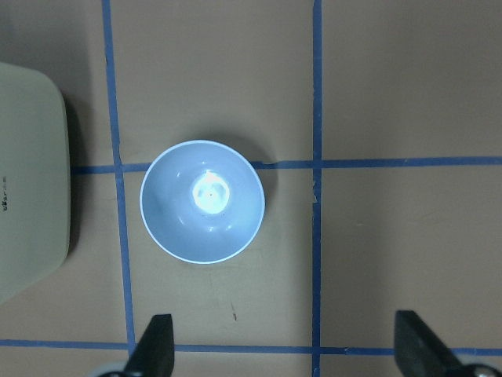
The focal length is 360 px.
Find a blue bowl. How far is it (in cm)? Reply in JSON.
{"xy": [202, 196], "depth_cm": 43.8}
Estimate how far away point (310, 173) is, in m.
0.427
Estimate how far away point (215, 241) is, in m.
0.425
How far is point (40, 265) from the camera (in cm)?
39.5
